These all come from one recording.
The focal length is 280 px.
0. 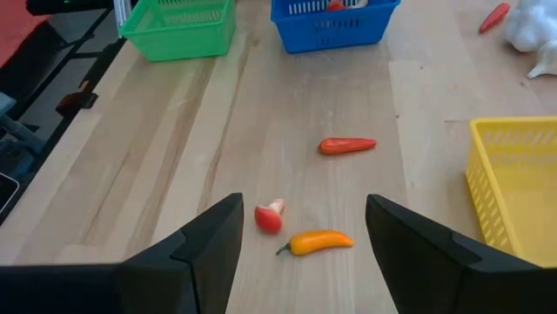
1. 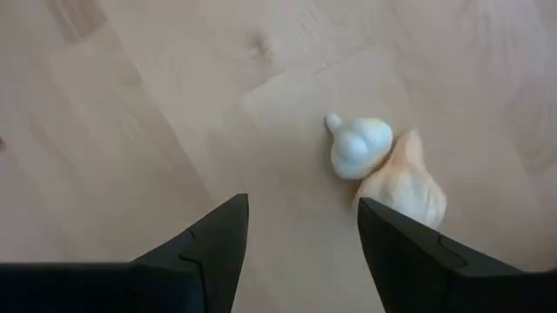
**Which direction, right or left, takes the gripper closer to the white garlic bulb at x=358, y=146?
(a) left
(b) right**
b

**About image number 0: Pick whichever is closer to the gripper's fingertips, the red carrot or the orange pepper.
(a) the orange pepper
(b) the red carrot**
a

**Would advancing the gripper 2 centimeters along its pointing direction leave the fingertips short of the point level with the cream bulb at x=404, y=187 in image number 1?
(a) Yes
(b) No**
a

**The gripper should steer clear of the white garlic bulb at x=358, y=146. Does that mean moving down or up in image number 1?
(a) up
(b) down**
b

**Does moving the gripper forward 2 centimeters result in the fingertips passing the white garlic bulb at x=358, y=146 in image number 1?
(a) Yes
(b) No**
b

